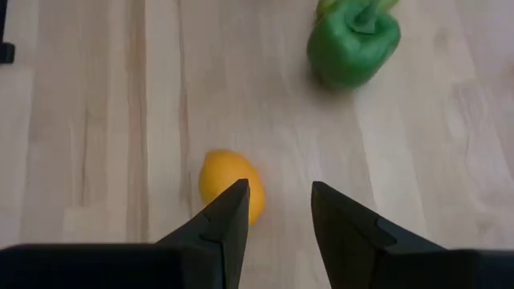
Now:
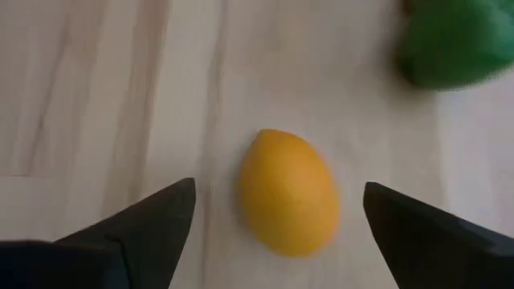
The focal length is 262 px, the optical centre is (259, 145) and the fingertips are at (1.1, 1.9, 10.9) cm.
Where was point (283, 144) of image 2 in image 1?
[222, 159]
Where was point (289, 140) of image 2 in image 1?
[226, 155]
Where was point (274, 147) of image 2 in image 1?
[216, 162]
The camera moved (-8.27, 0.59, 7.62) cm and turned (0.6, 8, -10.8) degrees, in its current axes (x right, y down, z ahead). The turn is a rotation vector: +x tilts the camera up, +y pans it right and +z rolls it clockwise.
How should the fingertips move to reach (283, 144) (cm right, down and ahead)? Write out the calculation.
Match in image 1: (222, 159)
Lens distortion: small
With the camera's turn undone = (222, 159) rotated by (-0.6, -8, 10.8) degrees = (182, 151)
Shift in x = 182 − 283 = -101 px
Pixels from centre = 182 − 259 = -77 px
Depth = (focal length × move right − pixels from centre × move ahead) ÷ shift = (262 × (-8.27) − (-77) × 7.62) ÷ (-101) = (-2166.74 − (-586.74)) ÷ (-101) = -1580 ÷ (-101) = 15.6 cm
Right of the camera = (x − centre x) × depth ÷ focal length = (283 − 259) × 15.6 ÷ 262 = 1.4 cm
Down from the camera = (y − centre y) × depth ÷ focal length = (144 − 145) × 15.6 ÷ 262 = -0.1 cm
From the fingertips = (right, down, depth) − fingertips = (1.4, -0.1, 15.6) − (1.1, 1.9, 10.9) = (0.3, -2.0, 4.7) cm
Is that point where the fingertips would close? no
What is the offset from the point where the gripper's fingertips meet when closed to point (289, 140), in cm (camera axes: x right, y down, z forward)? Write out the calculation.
Match in image 1: (226, 155)
Lens distortion: small
With the camera's turn undone = (226, 155) rotated by (-0.6, -8, 10.8) degrees = (187, 148)
Shift in x = 187 − 289 = -102 px
Pixels from centre = 187 − 259 = -72 px
Depth = (focal length × move right − pixels from centre × move ahead) ÷ shift = (262 × (-8.27) − (-72) × 7.62) ÷ (-102) = (-2166.74 − (-548.64)) ÷ (-102) = -1618.1 ÷ (-102) = 15.9 cm
Right of the camera = (x − centre x) × depth ÷ focal length = (289 − 259) × 15.9 ÷ 262 = 1.8 cm
Down from the camera = (y − centre y) × depth ÷ focal length = (140 − 145) × 15.9 ÷ 262 = -0.3 cm
From the fingertips = (right, down, depth) − fingertips = (1.8, -0.3, 15.9) − (1.1, 1.9, 10.9) = (0.7, -2.2, 5.0) cm
Is that point where the fingertips would close? no
